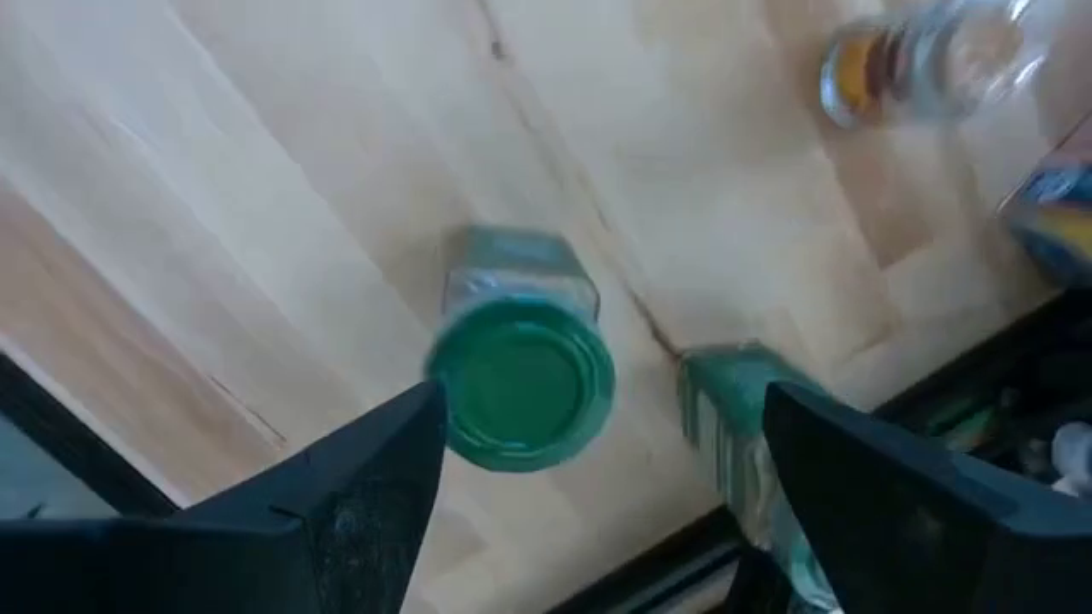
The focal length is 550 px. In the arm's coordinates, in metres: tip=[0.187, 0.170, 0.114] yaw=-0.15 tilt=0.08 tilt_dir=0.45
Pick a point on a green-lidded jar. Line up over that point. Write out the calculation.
Green-lidded jar: at (521, 365)
Going straight down, the gripper lands at: (595, 367)
Offset right in the picture ≈ -0.016 m
Offset up in the picture ≈ 0.001 m
Picture right, in the arm's axes = (cos(yaw), sin(yaw)) = (cos(-0.15), sin(-0.15)) = (0.989, -0.149)
Picture up, in the arm's axes = (-sin(yaw), cos(yaw)) = (0.149, 0.989)
Move = offset right × picture right + offset up × picture up = -0.016 × (0.989, -0.149) + 0.001 × (0.149, 0.989) = (-0.016, 0.003) m
New position = tip + move = (0.187, 0.170) + (-0.016, 0.003) = (0.171, 0.173) m
Distance to move = √((-0.016)² + 0.003²) = 0.016 m
Lined up before moving (within 0.02 m)? 0.016 < 0.02, so yes
